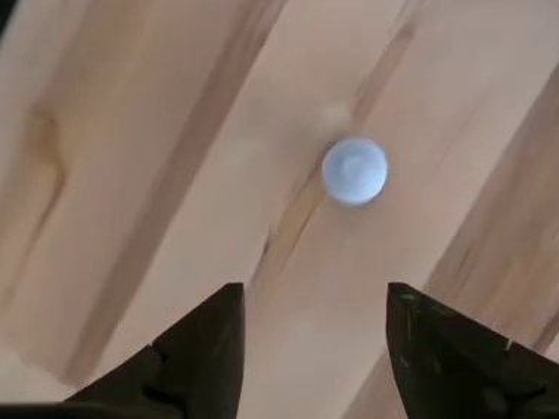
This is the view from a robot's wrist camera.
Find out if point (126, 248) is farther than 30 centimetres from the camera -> nope
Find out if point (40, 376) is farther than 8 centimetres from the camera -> yep
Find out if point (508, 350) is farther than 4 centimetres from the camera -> yep
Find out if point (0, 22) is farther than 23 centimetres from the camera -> nope
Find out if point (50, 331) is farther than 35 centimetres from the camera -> nope
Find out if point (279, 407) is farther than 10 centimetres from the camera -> yep
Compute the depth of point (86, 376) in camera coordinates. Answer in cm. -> about 18.1 centimetres
